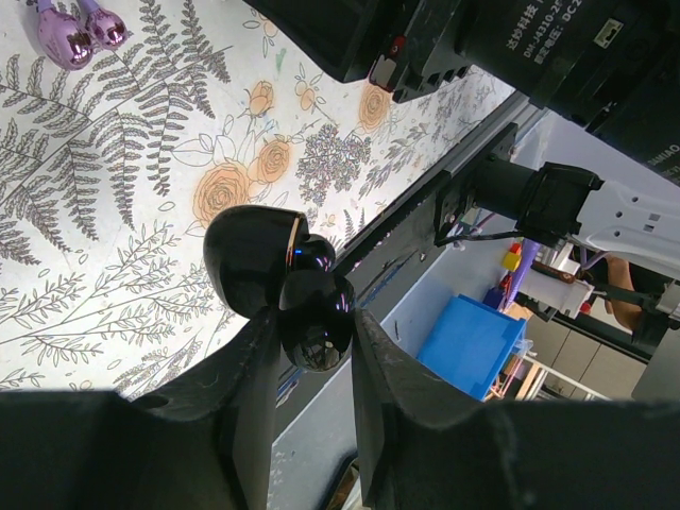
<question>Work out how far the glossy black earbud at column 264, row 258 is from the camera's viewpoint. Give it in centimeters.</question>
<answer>Close to 12.8 centimeters.</answer>
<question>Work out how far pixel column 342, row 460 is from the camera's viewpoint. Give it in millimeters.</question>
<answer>Close to 625 millimeters.</answer>
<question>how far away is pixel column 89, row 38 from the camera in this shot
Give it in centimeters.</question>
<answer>Its depth is about 15.2 centimeters.</answer>
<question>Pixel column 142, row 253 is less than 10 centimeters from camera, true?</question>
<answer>No</answer>
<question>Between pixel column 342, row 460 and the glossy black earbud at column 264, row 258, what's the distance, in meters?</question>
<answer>I get 0.572 meters.</answer>
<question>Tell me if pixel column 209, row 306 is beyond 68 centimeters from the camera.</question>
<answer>No</answer>
